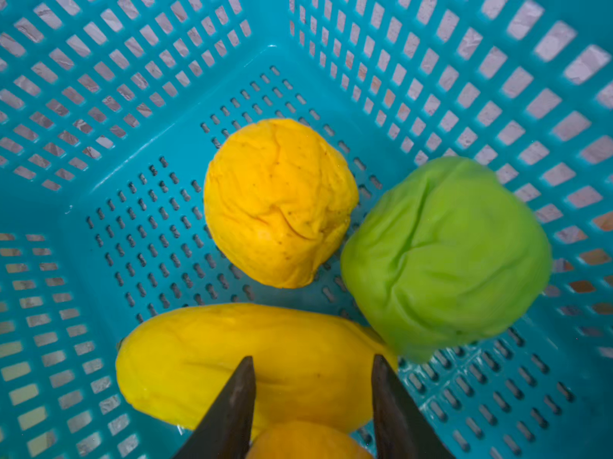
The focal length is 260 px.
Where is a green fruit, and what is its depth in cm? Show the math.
Location: (446, 254)
Edge pixels: (369, 322), (521, 201)
Apparent span = √((521 − 369)² + (322 − 201)²) = 194 px
Real span ≈ 6.5 cm
Distance = focal length × real span ÷ apparent span = 260 × 6.5 ÷ 194 = 8.7 cm
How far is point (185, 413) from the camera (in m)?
0.099
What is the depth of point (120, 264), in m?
0.167
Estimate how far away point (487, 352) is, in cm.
13.6
